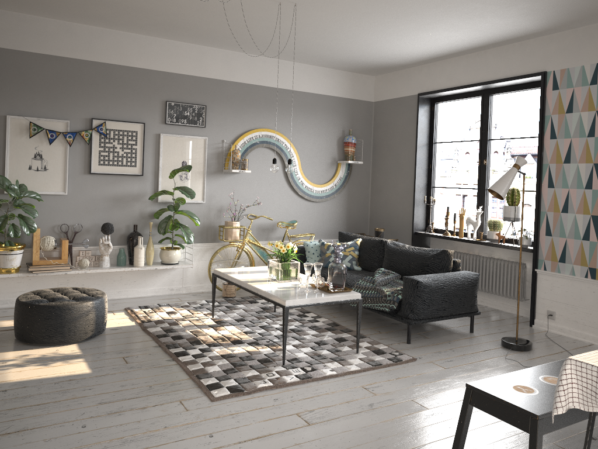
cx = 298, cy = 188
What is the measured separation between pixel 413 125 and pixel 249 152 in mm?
2238

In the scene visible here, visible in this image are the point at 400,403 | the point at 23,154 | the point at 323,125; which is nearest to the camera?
the point at 400,403

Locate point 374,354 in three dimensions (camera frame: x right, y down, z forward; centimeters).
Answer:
(62, 135, 423)

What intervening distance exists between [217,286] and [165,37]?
3.00 m

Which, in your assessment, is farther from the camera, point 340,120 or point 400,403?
point 340,120

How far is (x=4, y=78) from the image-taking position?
5.21m

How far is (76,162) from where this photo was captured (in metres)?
5.59

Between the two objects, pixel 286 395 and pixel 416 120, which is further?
pixel 416 120

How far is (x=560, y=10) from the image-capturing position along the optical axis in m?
4.55

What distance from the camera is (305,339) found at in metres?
4.55

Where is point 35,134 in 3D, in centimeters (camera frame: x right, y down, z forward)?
(-271, -57, 532)

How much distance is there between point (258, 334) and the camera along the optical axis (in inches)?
182

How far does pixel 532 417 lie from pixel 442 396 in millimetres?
1338

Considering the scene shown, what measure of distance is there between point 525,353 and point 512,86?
9.80ft

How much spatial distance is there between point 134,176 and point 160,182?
11.9 inches

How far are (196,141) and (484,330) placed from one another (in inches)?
151

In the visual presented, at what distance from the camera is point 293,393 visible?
342cm

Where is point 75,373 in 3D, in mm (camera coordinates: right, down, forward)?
(-1562, 1287, 3604)

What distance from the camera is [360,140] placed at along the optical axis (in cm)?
756

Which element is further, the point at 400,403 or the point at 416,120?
the point at 416,120

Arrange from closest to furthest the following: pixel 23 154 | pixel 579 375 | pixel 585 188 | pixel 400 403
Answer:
pixel 579 375 < pixel 400 403 < pixel 585 188 < pixel 23 154

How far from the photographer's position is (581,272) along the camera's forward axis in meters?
4.94

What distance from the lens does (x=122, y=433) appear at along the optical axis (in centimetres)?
279
